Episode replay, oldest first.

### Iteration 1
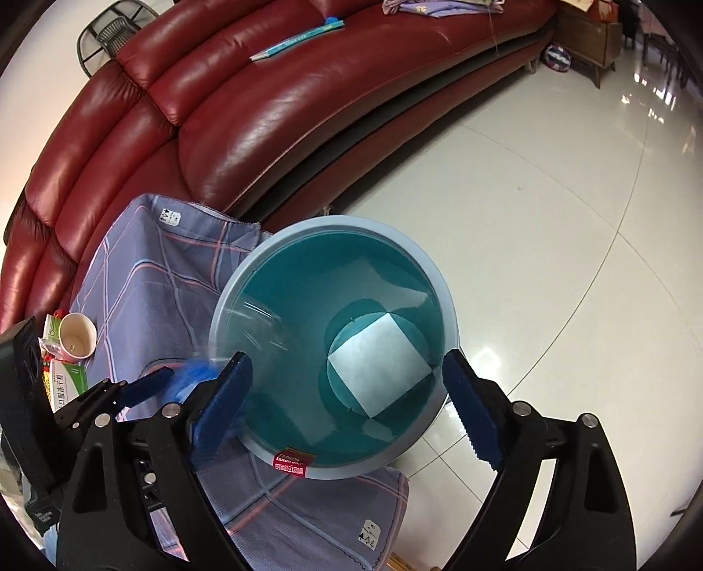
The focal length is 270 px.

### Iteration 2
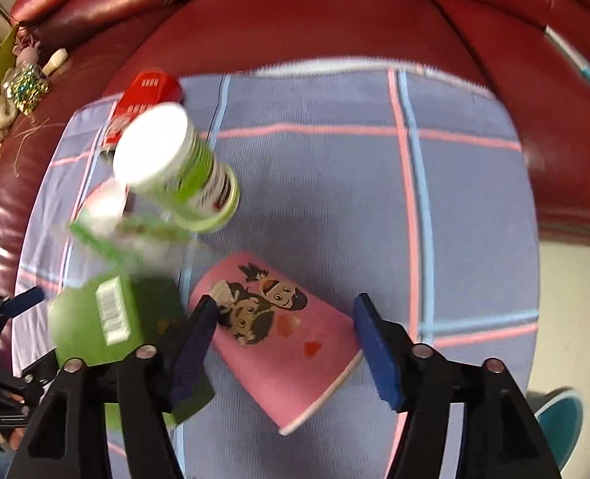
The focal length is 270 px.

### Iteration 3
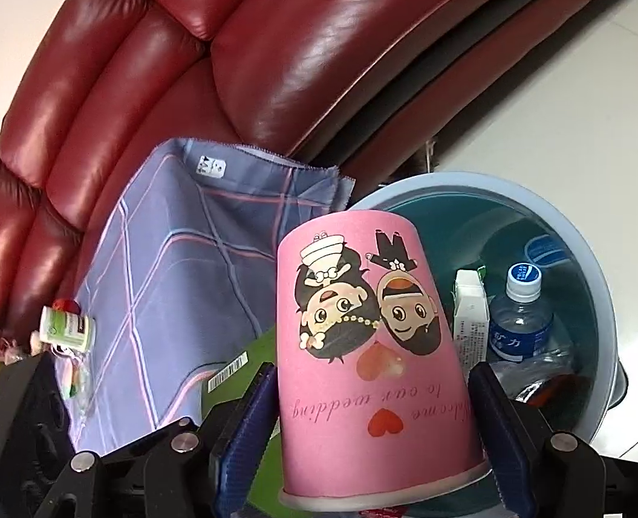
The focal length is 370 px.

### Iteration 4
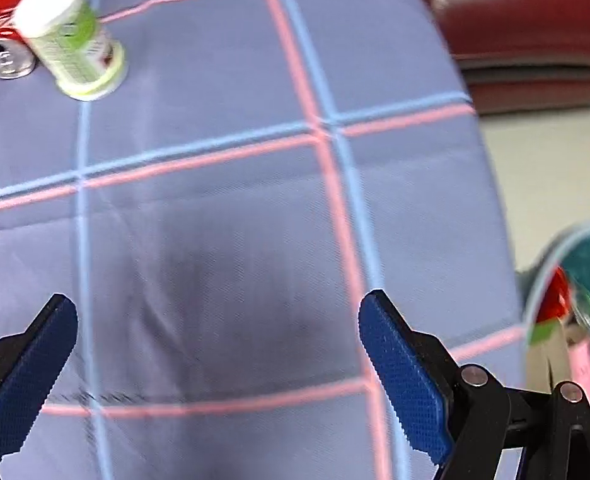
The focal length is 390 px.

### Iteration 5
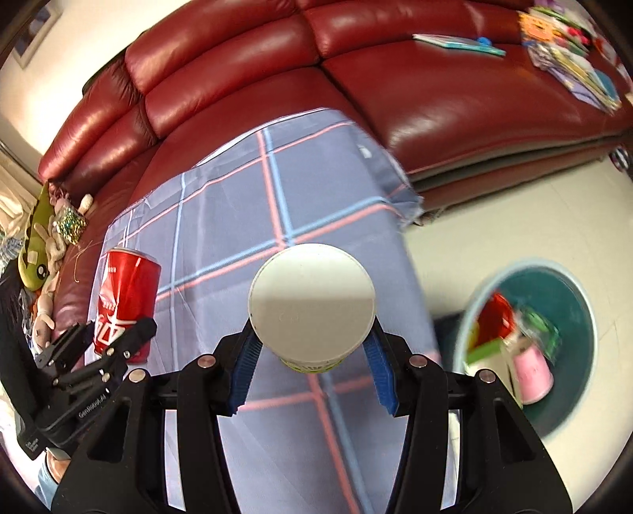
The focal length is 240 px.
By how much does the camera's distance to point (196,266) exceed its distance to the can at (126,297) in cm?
13.1 centimeters
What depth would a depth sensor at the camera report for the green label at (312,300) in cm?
8.8 centimeters
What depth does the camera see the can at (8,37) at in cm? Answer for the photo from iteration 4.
21.0 centimeters
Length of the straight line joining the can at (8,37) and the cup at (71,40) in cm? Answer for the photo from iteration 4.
9.5 centimeters
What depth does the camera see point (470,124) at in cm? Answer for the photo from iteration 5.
36.3 centimeters
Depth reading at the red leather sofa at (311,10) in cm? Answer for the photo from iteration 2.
34.7 centimeters
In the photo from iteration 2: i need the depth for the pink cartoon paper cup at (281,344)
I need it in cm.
10.8 centimeters
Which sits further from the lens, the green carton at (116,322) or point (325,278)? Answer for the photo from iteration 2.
point (325,278)
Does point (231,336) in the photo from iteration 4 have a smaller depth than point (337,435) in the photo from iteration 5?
no
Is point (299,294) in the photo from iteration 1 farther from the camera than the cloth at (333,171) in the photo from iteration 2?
yes
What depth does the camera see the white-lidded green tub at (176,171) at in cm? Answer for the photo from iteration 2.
11.7 centimeters
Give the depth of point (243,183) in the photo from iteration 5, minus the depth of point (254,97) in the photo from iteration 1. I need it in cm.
-16.2 centimeters
